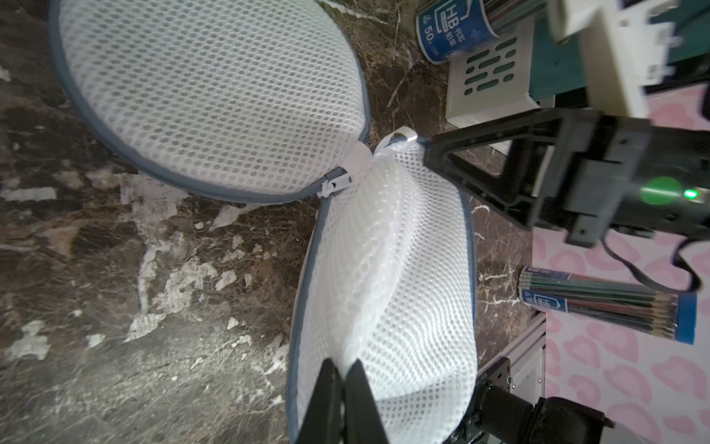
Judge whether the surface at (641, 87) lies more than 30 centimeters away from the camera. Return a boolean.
False
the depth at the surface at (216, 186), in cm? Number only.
13.0
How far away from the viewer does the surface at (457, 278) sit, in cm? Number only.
14.7
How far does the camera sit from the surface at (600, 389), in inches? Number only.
22.6
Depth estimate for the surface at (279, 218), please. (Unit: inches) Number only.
8.0
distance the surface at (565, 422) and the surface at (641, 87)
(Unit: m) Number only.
0.374
